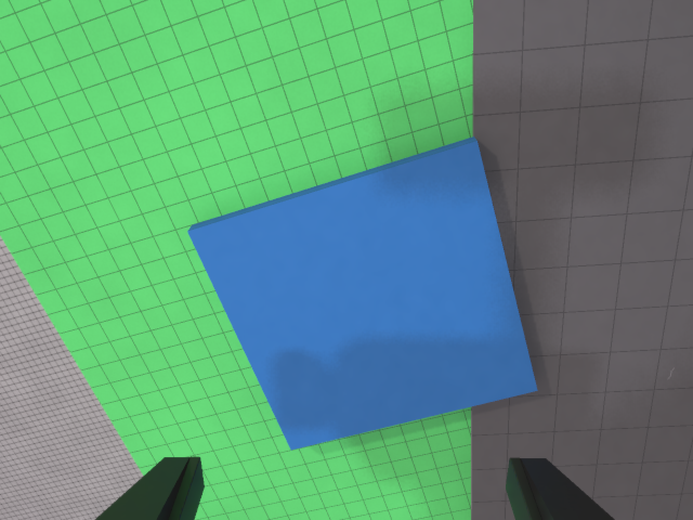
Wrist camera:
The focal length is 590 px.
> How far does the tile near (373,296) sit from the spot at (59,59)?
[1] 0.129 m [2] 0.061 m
1
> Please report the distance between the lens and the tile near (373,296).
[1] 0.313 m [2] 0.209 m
2
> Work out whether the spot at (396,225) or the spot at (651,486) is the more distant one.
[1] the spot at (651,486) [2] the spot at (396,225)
1
